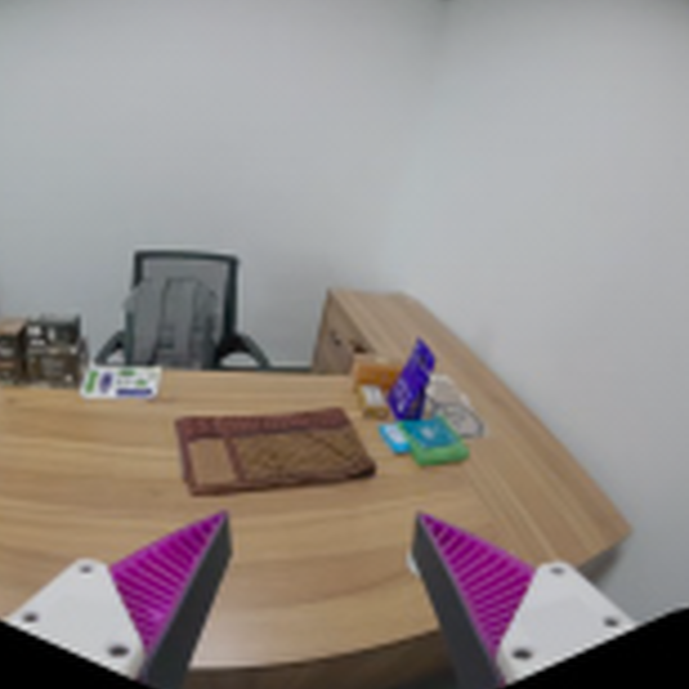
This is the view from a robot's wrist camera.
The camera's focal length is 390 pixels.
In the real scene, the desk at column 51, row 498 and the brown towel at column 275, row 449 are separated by 0.4 m, point to point.
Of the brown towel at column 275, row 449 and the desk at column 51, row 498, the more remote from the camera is the brown towel.
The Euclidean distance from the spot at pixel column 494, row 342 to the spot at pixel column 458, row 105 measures 1.2 m.
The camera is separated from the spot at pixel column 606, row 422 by 1.0 m.
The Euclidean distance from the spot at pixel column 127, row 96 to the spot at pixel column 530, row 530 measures 2.2 m.
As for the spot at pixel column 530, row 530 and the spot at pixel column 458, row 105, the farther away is the spot at pixel column 458, row 105.
